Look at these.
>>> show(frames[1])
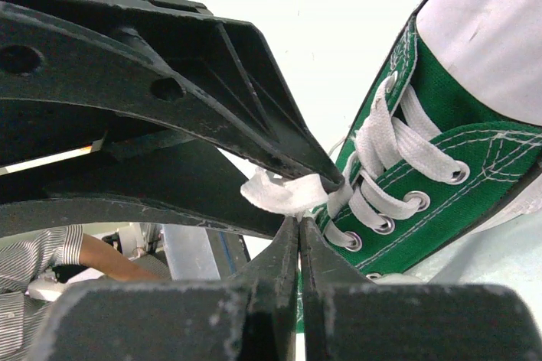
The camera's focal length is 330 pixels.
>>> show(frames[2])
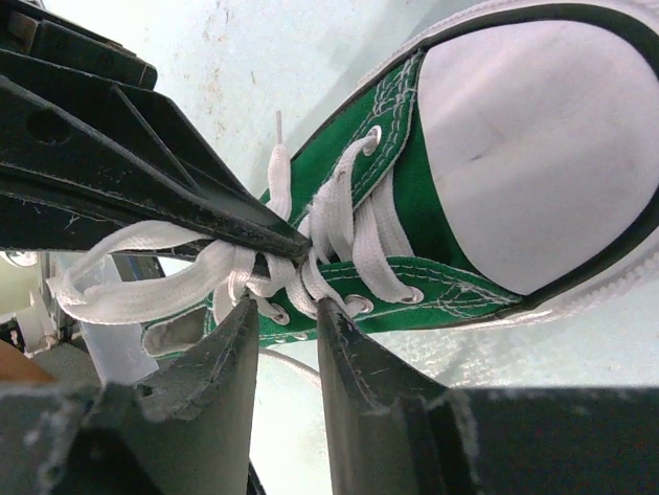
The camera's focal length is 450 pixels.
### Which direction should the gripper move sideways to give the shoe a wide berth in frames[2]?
left

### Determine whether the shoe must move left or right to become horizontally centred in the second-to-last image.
left

